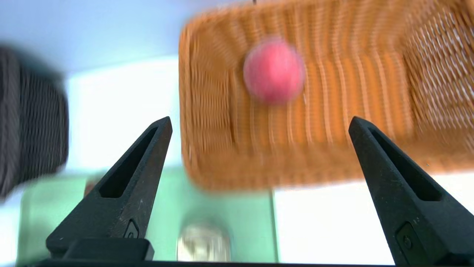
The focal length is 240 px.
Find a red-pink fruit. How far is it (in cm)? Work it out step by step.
Pixel: (274, 72)
Edge pixels: (255, 47), (293, 99)
Size in pixels = √((293 - 255)² + (99 - 47)²) = 64 px
Physical size ≈ 7.2 cm
Distance from the camera = focal length · physical size / size in pixels = 240 · 7.2 / 64 = 27.0 cm
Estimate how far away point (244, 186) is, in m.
0.230
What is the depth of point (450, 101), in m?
0.239
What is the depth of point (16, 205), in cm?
37.5
